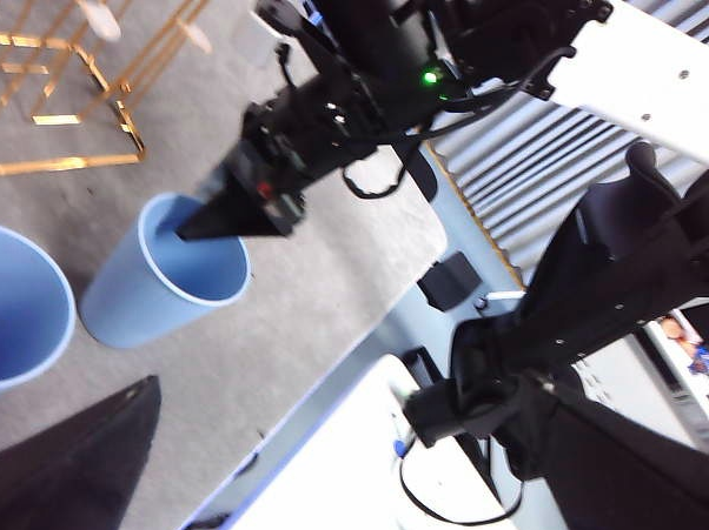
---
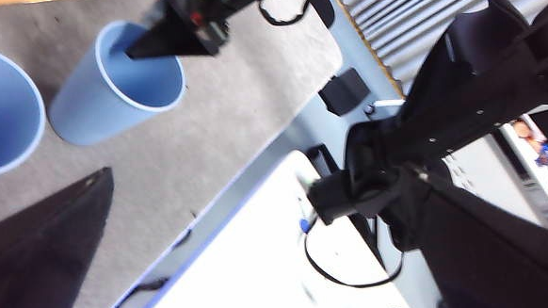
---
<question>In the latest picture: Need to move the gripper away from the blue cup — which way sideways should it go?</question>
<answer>right</answer>
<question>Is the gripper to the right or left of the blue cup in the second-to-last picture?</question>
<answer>right</answer>
